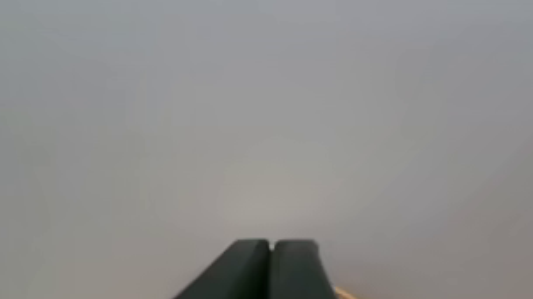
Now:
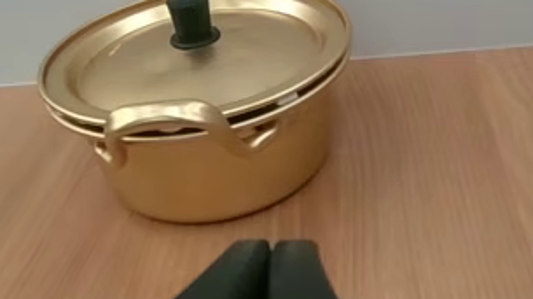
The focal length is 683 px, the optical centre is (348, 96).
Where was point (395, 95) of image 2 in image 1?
out of view
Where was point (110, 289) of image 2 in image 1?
out of view
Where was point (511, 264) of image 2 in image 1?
out of view
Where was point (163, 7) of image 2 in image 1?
out of view
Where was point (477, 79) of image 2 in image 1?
out of view
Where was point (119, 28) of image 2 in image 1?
out of view
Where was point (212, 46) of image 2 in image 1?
out of view
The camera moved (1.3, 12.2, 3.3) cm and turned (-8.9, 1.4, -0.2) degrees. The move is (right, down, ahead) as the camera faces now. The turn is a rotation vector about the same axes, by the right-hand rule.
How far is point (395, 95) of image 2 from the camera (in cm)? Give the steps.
Same point in image 1: out of view, so can't triangulate
Estimated depth ≈ 45.2 cm
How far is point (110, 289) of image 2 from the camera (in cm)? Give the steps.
Same point in image 1: out of view, so can't triangulate
Estimated depth ≈ 32.0 cm
